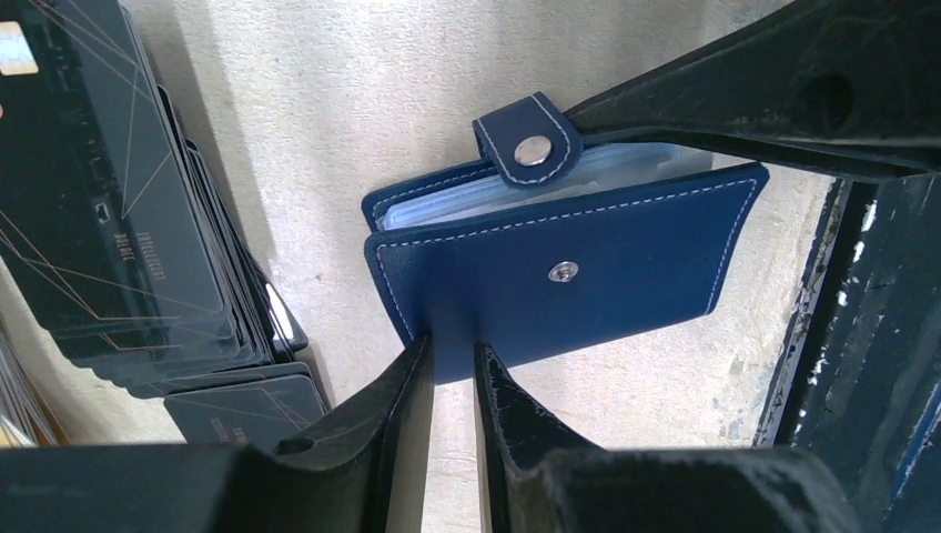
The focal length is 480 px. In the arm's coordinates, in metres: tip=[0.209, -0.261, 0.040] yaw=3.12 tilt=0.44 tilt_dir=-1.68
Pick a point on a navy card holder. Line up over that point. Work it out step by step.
Navy card holder: pixel (550, 249)
Where the gripper would land: (452, 348)
Gap right in the image ~ 0.027 m
Gap up in the image ~ 0.035 m
Image right, in the arm's axes = (cos(yaw), sin(yaw)) = (cos(3.12), sin(3.12)) = (-1.000, 0.022)
Image up, in the arm's axes = (-sin(yaw), cos(yaw)) = (-0.022, -1.000)
Move = gap right * image right + gap up * image up = 0.027 * (-1.000, 0.022) + 0.035 * (-0.022, -1.000) = (-0.028, -0.034) m
Goal = tip + move = (0.209, -0.261) + (-0.028, -0.034) = (0.181, -0.295) m
Distance to move = sqrt((-0.028)**2 + (-0.034)**2) = 0.044 m
Lined up to begin with (within 0.02 m)? 0.044 >= 0.02, so no
